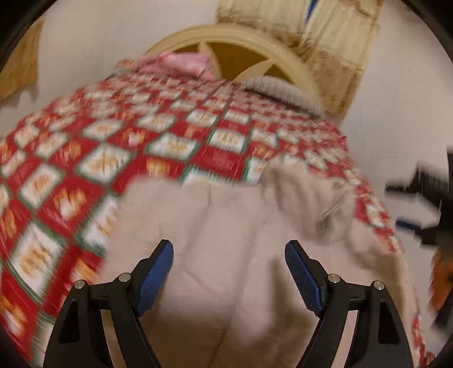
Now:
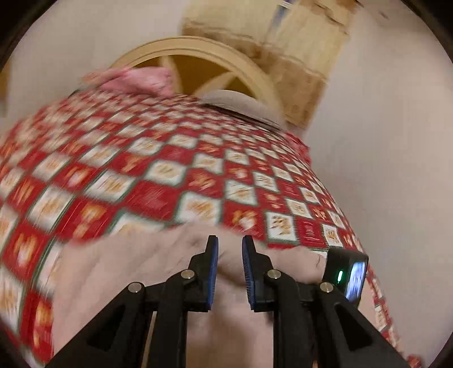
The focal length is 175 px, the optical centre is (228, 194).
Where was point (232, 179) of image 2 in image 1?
[287, 153]
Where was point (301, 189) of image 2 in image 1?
[345, 172]
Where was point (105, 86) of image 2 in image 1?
[144, 70]
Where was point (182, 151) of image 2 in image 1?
[238, 125]
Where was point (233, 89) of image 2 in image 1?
[273, 76]
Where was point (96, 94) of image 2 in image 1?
[137, 75]
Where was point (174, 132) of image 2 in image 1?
[225, 109]
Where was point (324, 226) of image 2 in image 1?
[367, 206]
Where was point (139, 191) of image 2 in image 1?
[204, 152]
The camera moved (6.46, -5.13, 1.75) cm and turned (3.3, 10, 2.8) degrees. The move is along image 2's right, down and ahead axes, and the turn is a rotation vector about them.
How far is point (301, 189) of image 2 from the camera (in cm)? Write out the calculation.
In image 1: (345, 172)
Lens distortion: too large to triangulate
Depth ~ 59.3 cm
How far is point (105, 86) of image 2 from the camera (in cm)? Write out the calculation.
In image 1: (144, 70)
Lens distortion: too large to triangulate
Depth ~ 75.1 cm
